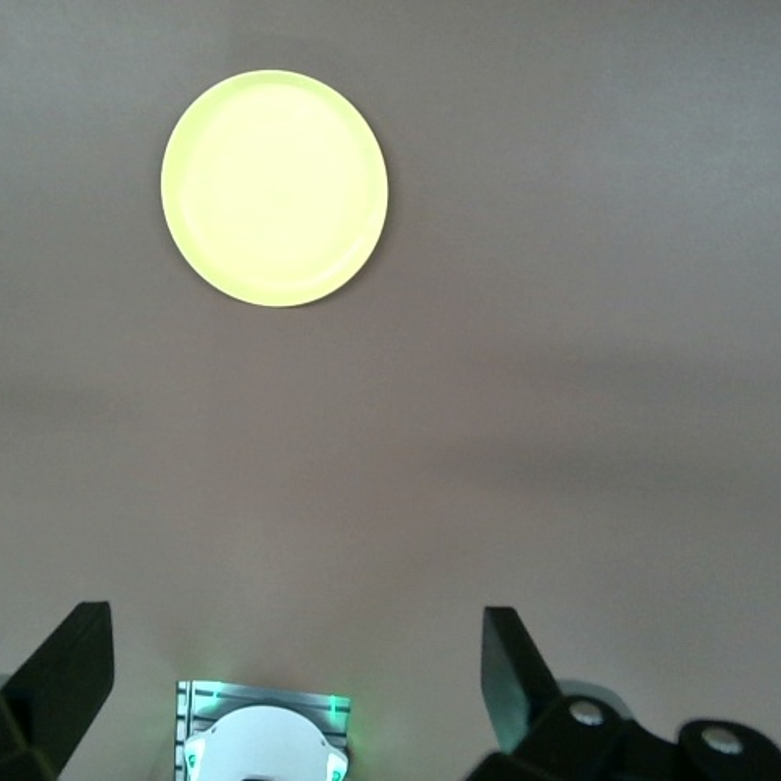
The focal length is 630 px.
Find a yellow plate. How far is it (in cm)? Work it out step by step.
Pixel: (274, 183)
Edge pixels: (274, 70), (274, 305)
Apparent size = 305 − 70 = 235 px
True size ≈ 18.5 cm
Depth = focal length × true size ÷ apparent size = 630 × 18.5 ÷ 235 = 49.6 cm
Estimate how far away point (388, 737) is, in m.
0.710
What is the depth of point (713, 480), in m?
0.599
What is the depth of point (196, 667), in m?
0.685
